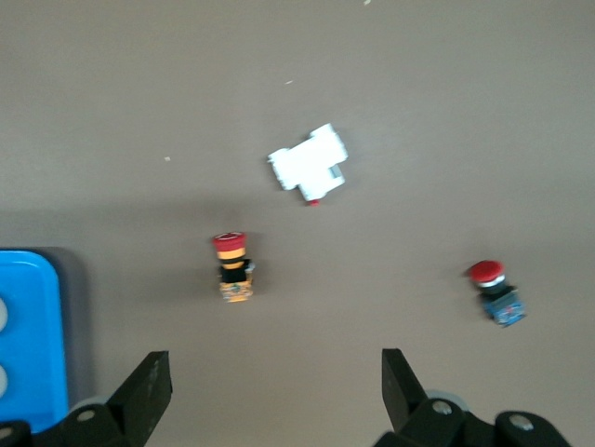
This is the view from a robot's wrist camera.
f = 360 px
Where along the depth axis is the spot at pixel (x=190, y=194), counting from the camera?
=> approx. 42.6 centimetres
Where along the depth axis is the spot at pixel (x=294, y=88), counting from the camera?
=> approx. 41.7 centimetres
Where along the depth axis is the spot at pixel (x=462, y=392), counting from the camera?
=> approx. 48.2 centimetres
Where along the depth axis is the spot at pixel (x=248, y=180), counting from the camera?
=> approx. 42.8 centimetres
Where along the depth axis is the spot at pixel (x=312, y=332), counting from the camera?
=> approx. 45.8 centimetres
